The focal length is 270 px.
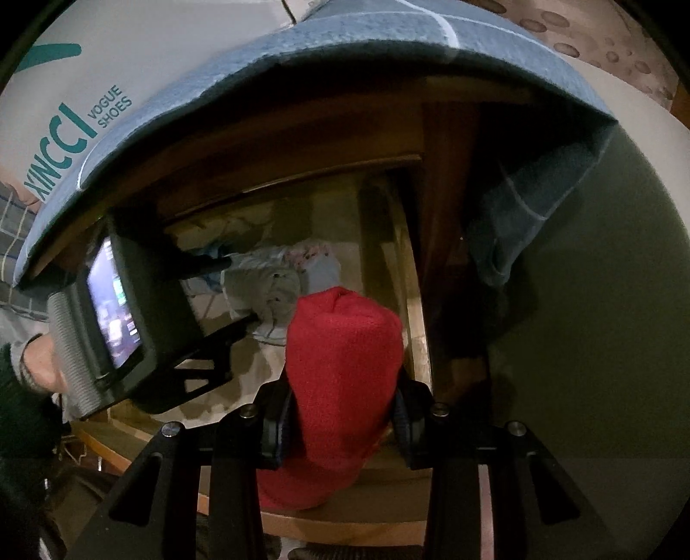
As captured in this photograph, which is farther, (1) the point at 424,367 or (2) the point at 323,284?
(2) the point at 323,284

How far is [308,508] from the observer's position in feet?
0.354

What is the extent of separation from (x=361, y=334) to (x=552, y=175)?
0.322ft

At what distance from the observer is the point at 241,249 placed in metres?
0.307

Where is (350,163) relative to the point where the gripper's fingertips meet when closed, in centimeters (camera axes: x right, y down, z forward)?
(0.2, -10.8, 0.5)

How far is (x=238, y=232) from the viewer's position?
31.7cm

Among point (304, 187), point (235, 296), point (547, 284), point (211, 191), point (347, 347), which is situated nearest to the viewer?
point (347, 347)

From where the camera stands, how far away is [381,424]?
0.090m

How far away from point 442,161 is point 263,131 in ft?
0.318

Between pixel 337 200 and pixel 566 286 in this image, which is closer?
pixel 566 286

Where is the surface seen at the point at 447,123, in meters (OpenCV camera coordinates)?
(0.048, -0.079, 0.099)

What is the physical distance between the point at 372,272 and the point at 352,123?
0.168 m

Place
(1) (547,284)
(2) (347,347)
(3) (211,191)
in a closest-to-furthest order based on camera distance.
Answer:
1. (2) (347,347)
2. (3) (211,191)
3. (1) (547,284)

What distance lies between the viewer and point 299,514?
0.104 meters

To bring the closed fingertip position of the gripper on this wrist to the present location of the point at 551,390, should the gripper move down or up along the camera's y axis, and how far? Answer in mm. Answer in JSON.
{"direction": "down", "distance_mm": 50}

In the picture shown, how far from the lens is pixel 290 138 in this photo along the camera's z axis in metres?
0.110

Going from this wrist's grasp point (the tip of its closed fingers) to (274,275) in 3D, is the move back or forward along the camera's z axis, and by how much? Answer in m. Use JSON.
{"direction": "forward", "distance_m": 0.087}

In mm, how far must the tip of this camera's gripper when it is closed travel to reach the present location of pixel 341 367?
48

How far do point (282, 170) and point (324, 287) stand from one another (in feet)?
0.398

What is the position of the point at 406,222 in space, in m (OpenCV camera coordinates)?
(0.048, -0.054, 0.197)

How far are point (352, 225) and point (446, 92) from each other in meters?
0.224

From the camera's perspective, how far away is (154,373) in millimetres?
93

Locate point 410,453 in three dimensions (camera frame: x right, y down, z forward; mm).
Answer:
(19, 47, 65)

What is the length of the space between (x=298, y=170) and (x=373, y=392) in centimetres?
11.9

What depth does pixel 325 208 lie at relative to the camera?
299mm

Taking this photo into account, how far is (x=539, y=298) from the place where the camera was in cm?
19.1
